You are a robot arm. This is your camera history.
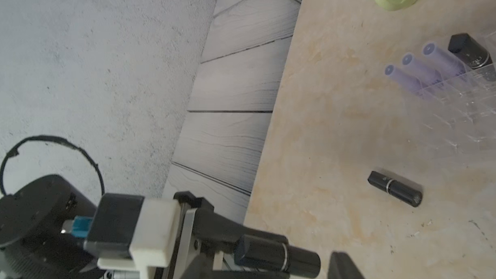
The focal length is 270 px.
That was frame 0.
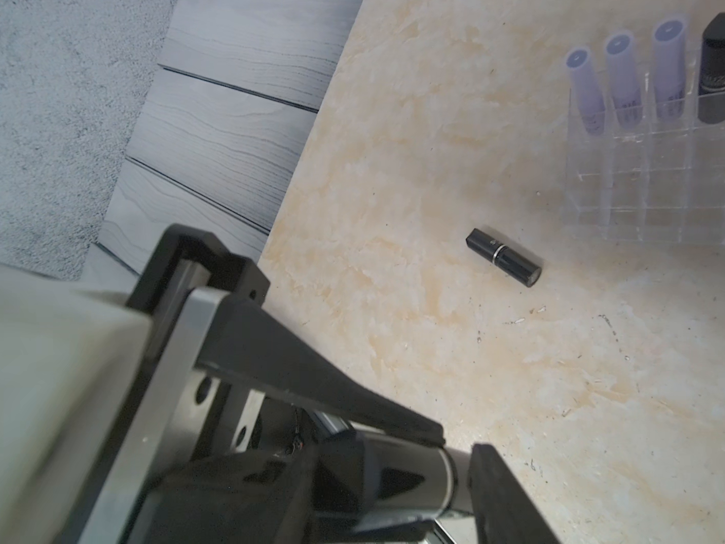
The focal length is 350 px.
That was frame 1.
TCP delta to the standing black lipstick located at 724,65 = right 18.9 centimeters; up 9.1 centimeters; forward 16.2 centimeters
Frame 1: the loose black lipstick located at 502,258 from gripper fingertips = 24.8 centimeters
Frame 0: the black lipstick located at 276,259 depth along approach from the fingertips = 7.6 centimeters
